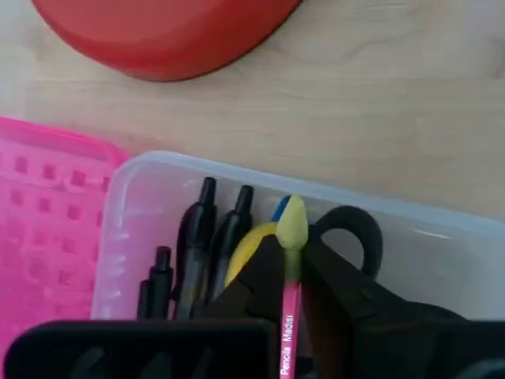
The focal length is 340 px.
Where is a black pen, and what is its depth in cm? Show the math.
Position in the image: (235, 227)
Endpoints: (208, 285), (252, 189)
Size in the image = √((252 - 208)² + (285 - 189)²) = 106 px
Real size ≈ 4.1 cm
Distance = focal length × real size / size in the image = 340 × 4.1 / 106 = 13.2 cm
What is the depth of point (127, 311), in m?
0.161
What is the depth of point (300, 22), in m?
0.139
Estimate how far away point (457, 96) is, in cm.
11.7
